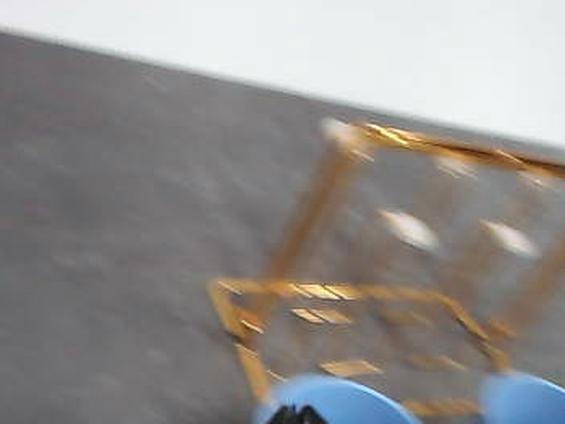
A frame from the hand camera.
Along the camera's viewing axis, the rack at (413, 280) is 0.641 meters out.
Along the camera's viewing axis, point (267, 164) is 0.712 meters out.
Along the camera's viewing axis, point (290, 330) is 0.514 meters out.
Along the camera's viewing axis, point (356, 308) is 0.571 meters out.
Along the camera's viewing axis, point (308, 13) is 0.862 meters out.
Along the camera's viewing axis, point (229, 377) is 0.450 meters out.
